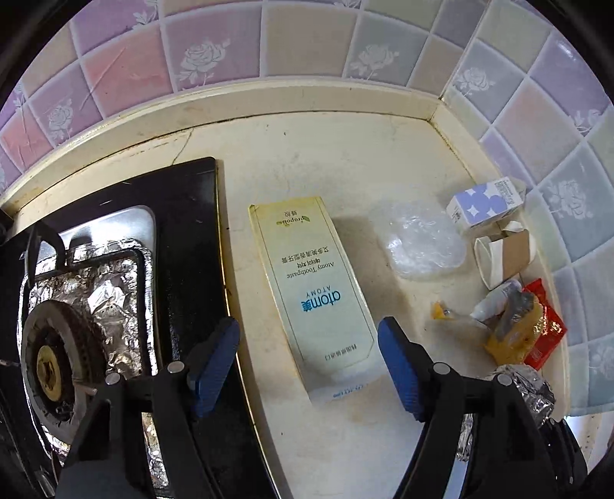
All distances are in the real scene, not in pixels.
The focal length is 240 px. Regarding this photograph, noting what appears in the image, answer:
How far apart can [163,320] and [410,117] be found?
383 millimetres

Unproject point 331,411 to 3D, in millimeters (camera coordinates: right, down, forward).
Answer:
(18, 105, 137)

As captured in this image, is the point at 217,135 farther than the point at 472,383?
Yes

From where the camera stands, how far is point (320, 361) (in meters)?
0.115

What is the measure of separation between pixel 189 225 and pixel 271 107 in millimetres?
166

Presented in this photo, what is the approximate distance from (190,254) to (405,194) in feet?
0.664

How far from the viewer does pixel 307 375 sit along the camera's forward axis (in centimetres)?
11.2

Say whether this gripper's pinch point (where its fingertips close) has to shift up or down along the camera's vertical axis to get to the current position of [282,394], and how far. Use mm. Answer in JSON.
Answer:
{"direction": "down", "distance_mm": 57}

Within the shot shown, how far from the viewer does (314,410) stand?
0.137 meters

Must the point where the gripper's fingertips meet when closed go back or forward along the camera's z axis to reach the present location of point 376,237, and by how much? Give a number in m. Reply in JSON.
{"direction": "forward", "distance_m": 0.061}

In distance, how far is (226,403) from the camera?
0.418 ft

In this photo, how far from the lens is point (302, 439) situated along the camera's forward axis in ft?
0.418

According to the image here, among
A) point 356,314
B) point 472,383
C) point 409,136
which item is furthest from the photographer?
point 409,136

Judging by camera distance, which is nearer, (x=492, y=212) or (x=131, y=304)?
(x=131, y=304)

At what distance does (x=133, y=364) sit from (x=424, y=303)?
0.224 meters

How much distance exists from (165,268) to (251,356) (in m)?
0.089

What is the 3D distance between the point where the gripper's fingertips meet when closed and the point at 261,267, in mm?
58

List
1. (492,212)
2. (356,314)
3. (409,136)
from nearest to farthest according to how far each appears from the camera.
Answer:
(356,314)
(492,212)
(409,136)

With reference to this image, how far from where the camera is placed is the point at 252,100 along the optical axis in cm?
21.3

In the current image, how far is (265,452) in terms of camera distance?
0.120 meters

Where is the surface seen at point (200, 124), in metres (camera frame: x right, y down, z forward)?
(-0.119, -0.153, 0.220)

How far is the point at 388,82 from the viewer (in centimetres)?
22.8

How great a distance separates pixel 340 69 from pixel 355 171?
13.2 cm

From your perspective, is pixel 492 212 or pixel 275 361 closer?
pixel 275 361

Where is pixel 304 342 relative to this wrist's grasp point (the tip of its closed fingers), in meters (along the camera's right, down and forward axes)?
(0.000, 0.009, -0.014)

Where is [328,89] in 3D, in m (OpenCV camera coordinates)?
(0.026, -0.194, 0.221)

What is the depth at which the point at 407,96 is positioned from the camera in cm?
24.2
